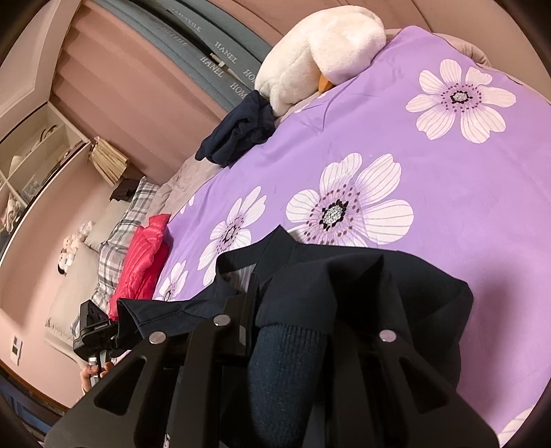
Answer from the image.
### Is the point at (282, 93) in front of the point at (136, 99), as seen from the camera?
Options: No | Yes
Yes

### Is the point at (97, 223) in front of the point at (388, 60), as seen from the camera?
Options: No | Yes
No

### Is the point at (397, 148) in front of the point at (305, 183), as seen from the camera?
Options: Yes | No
Yes

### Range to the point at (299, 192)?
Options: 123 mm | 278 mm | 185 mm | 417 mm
417 mm

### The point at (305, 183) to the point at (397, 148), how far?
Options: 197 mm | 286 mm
197 mm

